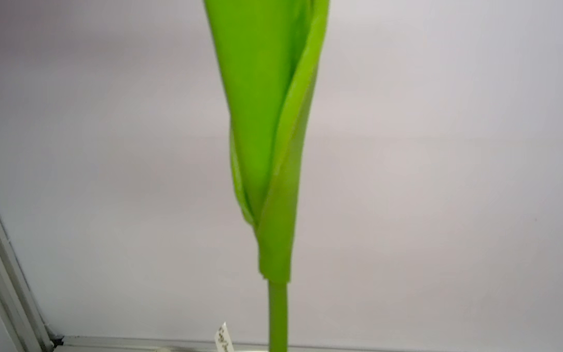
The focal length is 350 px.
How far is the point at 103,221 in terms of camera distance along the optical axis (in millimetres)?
434

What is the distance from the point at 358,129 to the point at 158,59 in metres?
0.208

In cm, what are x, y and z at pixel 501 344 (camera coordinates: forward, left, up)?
(45.7, -29.2, -21.1)

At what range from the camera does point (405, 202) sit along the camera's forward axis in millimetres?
388

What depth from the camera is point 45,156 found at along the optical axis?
40.4 centimetres

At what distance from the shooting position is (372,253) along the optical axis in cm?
41.8

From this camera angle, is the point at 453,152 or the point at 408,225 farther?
the point at 408,225

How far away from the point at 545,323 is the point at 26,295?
700 millimetres

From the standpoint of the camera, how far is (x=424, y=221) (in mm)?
396

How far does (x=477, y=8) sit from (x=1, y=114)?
490 mm

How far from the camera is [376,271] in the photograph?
42.8cm

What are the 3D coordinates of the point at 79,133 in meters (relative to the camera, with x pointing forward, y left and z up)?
(0.388, 0.225, 0.043)

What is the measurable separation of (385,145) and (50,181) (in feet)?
1.285

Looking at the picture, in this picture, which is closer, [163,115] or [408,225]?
[163,115]

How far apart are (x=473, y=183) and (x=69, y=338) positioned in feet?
1.956

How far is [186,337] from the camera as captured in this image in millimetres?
498

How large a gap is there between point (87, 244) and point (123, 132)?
16.7 cm

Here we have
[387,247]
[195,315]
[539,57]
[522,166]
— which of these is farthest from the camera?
[195,315]

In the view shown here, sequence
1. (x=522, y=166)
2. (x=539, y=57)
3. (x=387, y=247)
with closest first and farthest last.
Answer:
(x=539, y=57) → (x=522, y=166) → (x=387, y=247)

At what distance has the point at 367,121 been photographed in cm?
35.7

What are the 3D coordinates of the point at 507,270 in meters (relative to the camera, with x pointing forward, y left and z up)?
(0.412, -0.266, -0.105)

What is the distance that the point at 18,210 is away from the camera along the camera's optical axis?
43.9cm

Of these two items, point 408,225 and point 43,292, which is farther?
point 43,292
